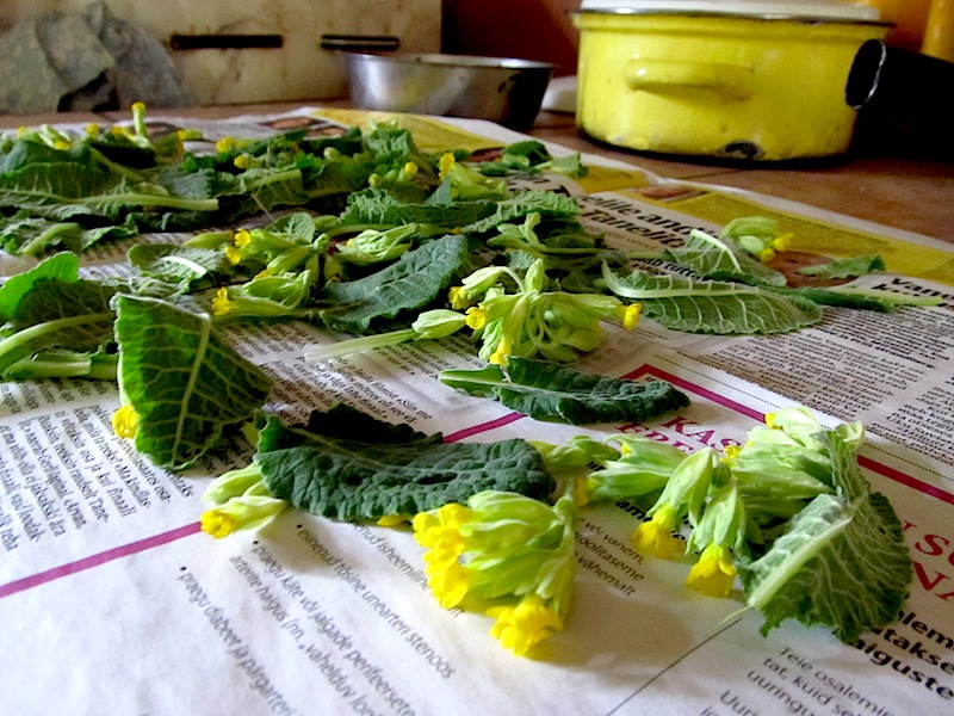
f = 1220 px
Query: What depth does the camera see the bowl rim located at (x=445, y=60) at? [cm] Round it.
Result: 111 centimetres
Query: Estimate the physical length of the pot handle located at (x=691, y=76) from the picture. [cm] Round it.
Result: 9 centimetres
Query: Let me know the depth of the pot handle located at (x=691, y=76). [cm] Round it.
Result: 88 centimetres
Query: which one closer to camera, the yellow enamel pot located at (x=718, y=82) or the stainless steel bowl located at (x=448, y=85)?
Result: The yellow enamel pot
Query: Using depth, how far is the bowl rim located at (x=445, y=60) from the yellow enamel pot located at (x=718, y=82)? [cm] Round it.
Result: 32 centimetres
